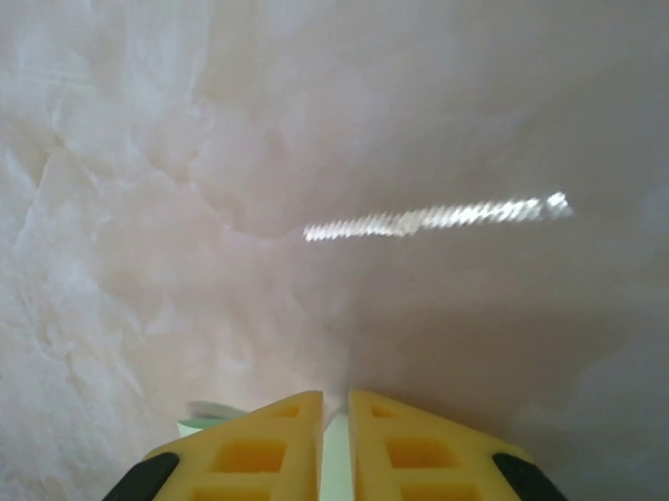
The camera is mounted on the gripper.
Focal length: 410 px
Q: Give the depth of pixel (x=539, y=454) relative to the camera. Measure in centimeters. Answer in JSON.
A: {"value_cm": 7.6}
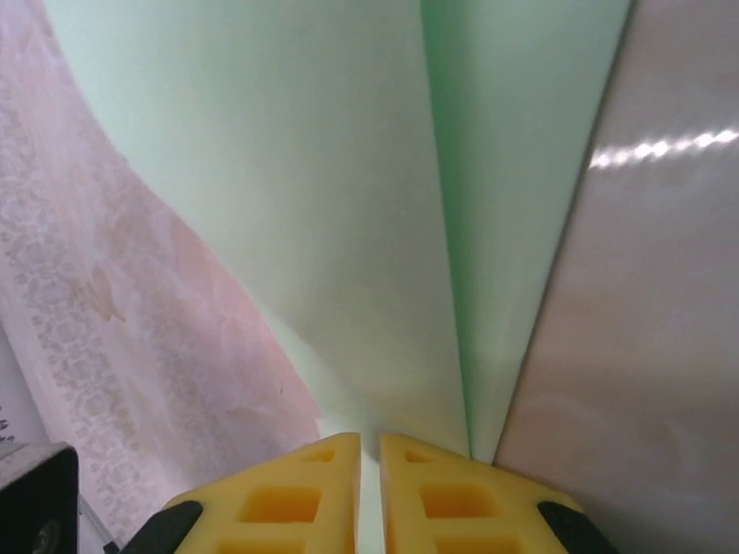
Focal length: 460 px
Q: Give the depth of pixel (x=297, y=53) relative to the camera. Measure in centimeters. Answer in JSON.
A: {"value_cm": 7.5}
